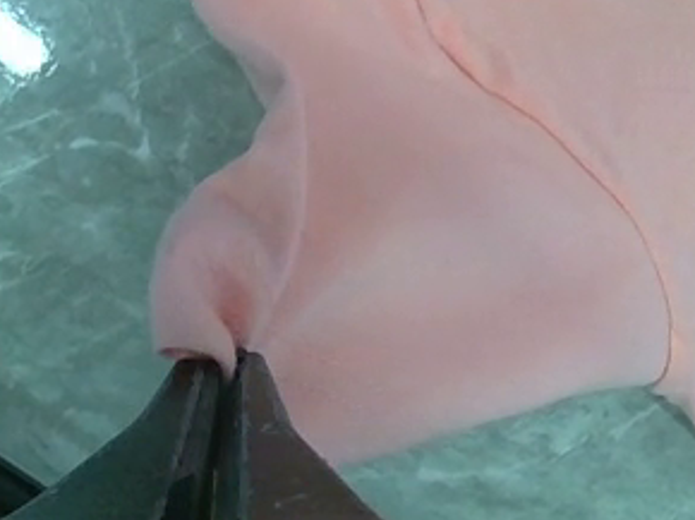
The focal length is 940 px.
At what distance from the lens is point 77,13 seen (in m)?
0.266

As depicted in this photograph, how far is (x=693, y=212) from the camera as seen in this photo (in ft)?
1.062

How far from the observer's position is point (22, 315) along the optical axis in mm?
300

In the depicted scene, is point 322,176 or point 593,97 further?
point 593,97

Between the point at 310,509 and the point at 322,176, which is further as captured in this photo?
the point at 322,176

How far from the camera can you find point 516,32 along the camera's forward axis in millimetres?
291

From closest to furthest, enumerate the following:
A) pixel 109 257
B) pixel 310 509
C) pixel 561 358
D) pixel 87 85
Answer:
pixel 310 509
pixel 87 85
pixel 109 257
pixel 561 358

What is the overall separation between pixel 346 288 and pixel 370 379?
0.032 m

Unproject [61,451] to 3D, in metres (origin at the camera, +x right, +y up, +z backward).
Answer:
(-0.101, -0.067, -0.323)

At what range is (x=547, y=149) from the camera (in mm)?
306

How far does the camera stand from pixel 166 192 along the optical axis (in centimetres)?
29.2

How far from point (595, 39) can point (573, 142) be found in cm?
3.3

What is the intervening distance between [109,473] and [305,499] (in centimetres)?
2.0

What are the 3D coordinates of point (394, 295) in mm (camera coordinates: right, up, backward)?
(14, -11, -292)

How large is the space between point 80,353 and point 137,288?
0.101ft

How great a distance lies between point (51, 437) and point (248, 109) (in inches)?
5.29

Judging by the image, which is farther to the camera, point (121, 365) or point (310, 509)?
point (121, 365)

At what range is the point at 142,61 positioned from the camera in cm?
27.5

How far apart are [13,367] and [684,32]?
242mm

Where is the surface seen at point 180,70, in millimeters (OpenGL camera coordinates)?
(-50, 57, -278)

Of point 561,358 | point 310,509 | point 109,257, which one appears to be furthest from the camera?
point 561,358

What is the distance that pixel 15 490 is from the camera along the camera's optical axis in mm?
322

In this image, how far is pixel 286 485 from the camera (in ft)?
0.297
